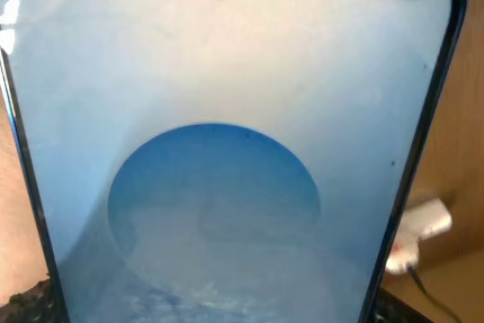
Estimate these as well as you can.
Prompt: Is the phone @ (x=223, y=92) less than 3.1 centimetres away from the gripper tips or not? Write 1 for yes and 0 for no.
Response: 0

